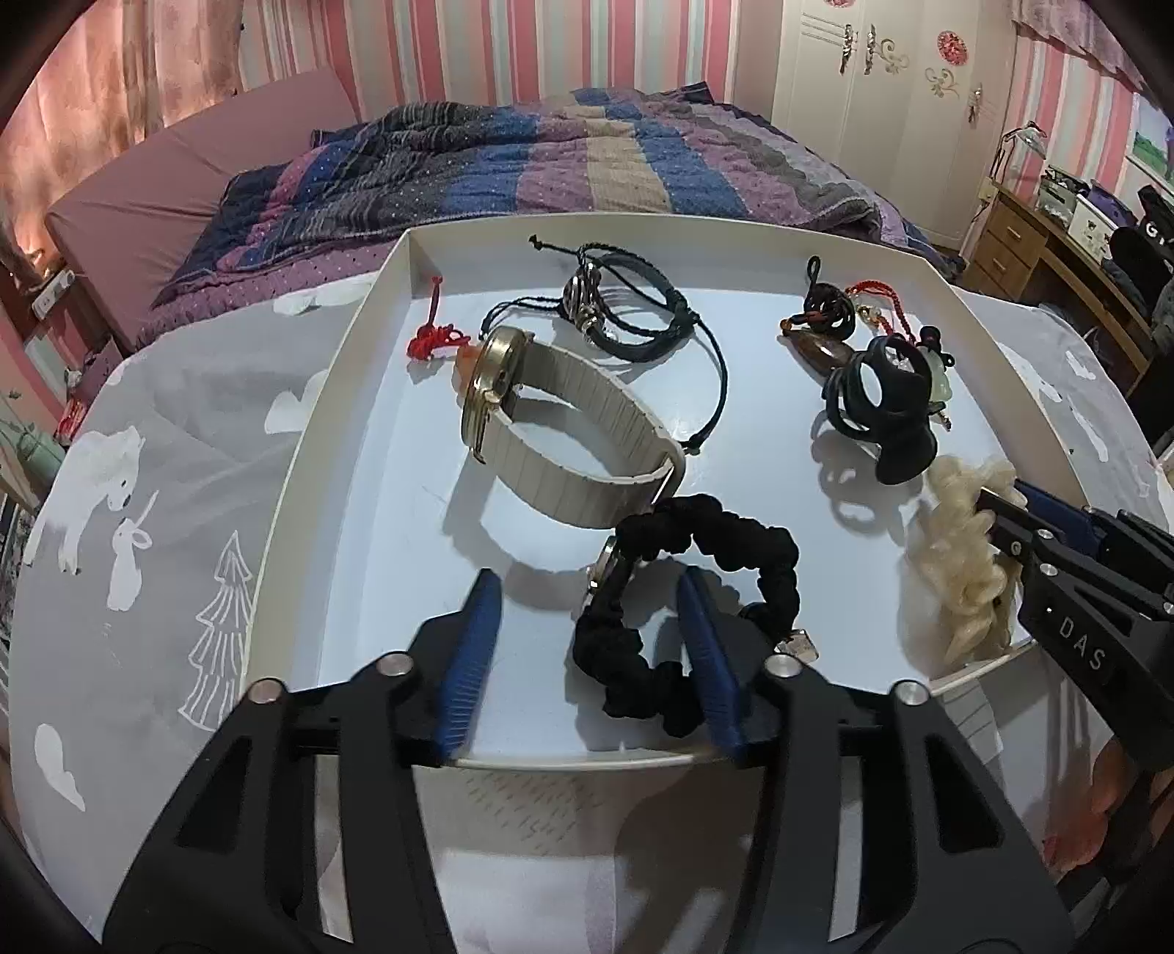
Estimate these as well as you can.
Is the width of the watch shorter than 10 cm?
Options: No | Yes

Yes

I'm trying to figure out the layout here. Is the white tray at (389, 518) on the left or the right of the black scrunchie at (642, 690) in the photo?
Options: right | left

left

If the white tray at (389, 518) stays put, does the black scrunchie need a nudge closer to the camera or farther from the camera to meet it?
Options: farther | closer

farther

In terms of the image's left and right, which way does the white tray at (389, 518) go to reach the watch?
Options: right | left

right

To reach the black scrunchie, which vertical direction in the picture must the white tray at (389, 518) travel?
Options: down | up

down

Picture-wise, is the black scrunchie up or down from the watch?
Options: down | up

down

